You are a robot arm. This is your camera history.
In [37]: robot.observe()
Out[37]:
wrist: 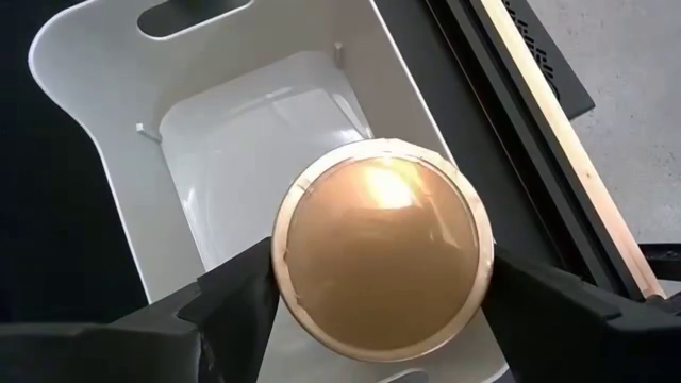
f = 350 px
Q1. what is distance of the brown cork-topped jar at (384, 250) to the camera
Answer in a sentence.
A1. The camera's distance to the brown cork-topped jar at (384, 250) comes out to 3.4 inches.

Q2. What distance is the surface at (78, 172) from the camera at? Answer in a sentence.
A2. The surface at (78, 172) lies at roughly 8.6 inches from the camera.

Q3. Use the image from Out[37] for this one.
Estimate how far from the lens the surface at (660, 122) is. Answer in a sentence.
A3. Measured from the camera, the surface at (660, 122) is 39.6 inches away.

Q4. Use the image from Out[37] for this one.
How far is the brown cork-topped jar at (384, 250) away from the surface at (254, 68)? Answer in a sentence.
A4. The distance of the brown cork-topped jar at (384, 250) from the surface at (254, 68) is about 6.6 inches.

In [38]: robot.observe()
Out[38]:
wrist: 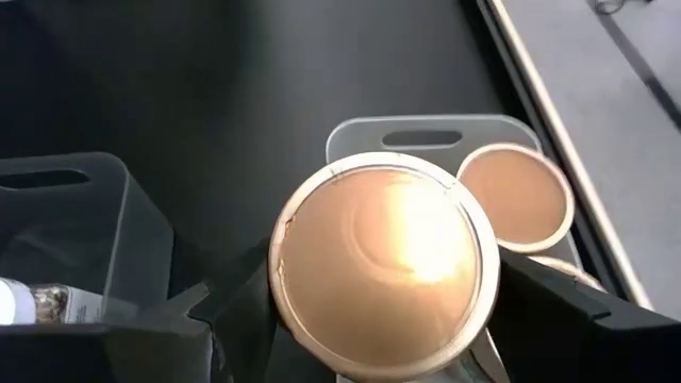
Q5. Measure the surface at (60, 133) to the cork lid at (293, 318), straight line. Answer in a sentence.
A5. A string stretched from the surface at (60, 133) to the cork lid at (293, 318) would measure 13.7 inches.

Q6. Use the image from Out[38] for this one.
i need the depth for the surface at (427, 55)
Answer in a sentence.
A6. The camera is separated from the surface at (427, 55) by 14.8 inches.

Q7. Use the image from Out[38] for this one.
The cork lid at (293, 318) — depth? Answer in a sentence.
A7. As far as I can tell, the cork lid at (293, 318) is 3.4 inches from the camera.

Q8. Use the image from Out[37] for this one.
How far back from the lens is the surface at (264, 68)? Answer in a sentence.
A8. The surface at (264, 68) lies at roughly 8.4 inches from the camera.

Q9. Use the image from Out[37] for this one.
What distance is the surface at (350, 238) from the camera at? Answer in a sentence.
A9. The distance from the camera to the surface at (350, 238) is 3.4 inches.

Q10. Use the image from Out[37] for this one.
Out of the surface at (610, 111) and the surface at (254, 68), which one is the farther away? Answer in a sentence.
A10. Of the surface at (610, 111) and the surface at (254, 68), the one with the larger depth is the surface at (610, 111).

